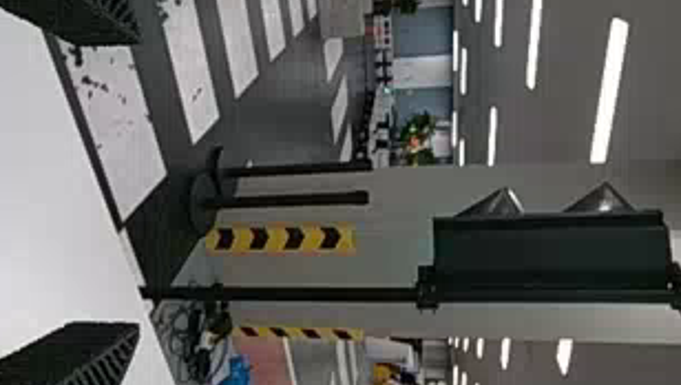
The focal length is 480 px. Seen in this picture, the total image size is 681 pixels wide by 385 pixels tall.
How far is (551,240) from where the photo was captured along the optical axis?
1565 mm

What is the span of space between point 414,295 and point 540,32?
5.07 m

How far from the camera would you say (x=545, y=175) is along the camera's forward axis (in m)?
2.81

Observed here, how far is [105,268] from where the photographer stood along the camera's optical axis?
53.9 cm

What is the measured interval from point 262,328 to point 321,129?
3.68 metres

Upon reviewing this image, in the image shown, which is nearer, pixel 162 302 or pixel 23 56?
pixel 23 56

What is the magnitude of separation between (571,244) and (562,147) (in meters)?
3.81

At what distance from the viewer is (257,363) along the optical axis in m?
3.38

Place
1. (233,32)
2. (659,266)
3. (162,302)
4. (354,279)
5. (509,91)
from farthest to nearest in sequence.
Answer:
(509,91) > (233,32) > (354,279) > (162,302) > (659,266)

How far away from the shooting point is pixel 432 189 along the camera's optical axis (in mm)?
2799

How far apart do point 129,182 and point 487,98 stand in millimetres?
8034

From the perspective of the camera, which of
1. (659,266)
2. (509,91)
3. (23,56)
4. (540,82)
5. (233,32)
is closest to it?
(23,56)

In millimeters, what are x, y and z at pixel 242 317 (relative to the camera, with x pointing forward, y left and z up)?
(2741, 566, -717)

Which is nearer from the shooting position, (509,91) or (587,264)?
(587,264)

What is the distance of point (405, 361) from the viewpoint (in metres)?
9.05

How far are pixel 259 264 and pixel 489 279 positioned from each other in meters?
1.35

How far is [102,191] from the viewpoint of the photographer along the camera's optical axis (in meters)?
1.71

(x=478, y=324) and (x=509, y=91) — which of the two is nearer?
(x=478, y=324)

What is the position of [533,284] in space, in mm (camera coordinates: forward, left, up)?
(1584, -626, -298)

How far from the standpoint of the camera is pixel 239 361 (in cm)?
279.0

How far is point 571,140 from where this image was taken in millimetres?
4744

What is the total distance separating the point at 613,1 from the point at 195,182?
3.42 m

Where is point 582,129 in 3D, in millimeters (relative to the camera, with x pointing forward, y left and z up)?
(4433, -2202, 577)
